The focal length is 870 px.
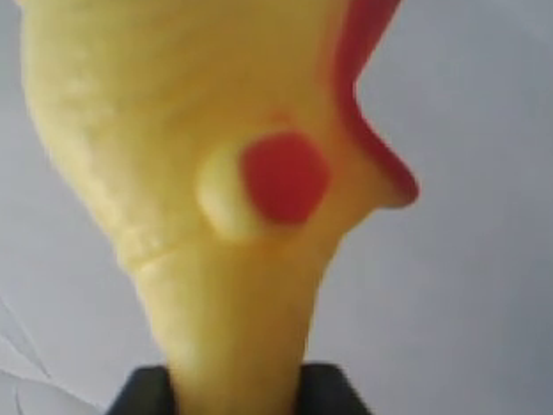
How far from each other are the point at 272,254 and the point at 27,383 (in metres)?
0.342

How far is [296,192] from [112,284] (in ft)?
0.997

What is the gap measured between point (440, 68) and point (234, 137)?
274mm

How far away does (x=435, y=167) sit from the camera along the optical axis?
0.389 metres

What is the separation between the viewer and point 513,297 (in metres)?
0.420

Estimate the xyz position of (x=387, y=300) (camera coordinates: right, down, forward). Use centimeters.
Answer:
(5.2, 4.4, 41.6)

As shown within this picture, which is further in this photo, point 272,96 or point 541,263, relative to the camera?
point 541,263

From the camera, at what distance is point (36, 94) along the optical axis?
0.116 metres

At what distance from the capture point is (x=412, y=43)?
36.4 cm

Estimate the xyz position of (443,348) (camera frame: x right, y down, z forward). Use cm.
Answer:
(8.1, 6.8, 42.8)

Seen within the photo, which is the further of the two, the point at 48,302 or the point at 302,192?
the point at 48,302

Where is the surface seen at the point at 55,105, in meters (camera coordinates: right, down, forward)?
(-0.029, -0.013, 0.113)

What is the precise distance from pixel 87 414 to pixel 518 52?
26.2 centimetres

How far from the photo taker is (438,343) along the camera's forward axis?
42.7 centimetres

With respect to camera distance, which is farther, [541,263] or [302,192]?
[541,263]

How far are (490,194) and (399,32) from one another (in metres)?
0.087

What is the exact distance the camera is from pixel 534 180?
0.396 meters

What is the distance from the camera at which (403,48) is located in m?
0.365

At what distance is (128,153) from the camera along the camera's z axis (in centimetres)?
10.9

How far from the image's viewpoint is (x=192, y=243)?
10.8 centimetres

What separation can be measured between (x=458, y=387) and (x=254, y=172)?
0.356 meters
